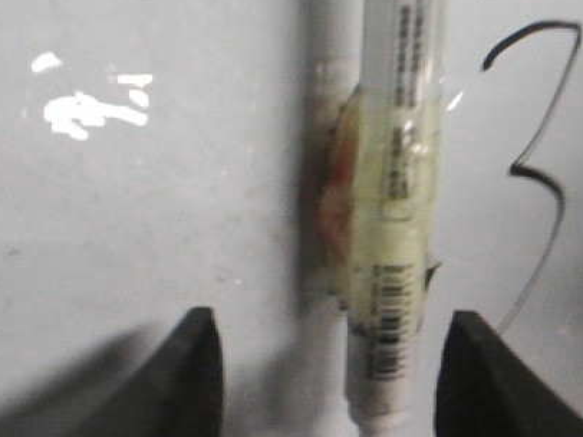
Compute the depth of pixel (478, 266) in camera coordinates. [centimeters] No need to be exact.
18 centimeters
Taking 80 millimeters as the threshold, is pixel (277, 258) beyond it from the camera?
yes
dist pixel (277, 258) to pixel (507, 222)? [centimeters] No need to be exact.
7 centimeters
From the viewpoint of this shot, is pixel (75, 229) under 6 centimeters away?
no
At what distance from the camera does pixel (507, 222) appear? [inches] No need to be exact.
7 inches
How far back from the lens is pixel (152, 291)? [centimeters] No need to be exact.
13 centimeters
